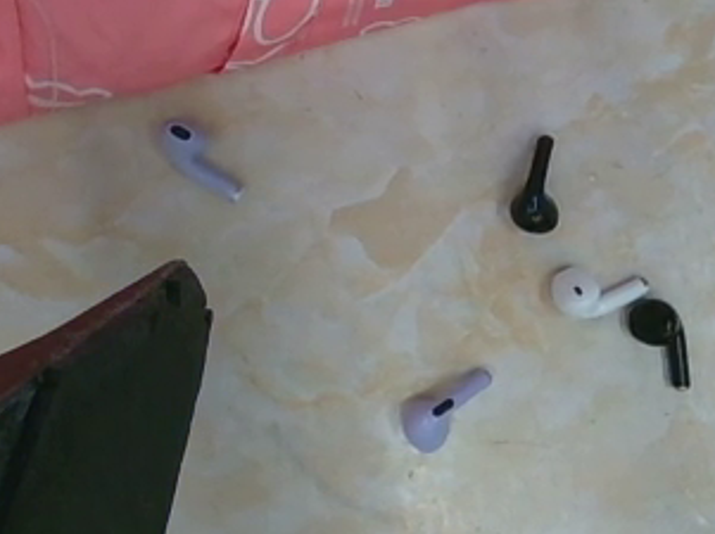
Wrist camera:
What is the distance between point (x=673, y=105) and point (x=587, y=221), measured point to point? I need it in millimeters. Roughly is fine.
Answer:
about 51 mm
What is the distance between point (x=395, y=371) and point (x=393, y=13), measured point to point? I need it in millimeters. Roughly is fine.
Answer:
about 116 mm
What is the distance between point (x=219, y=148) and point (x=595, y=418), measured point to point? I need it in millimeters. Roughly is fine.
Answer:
about 153 mm
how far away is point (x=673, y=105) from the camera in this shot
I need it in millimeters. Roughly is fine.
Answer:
about 307 mm
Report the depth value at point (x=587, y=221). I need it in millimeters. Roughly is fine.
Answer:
about 308 mm
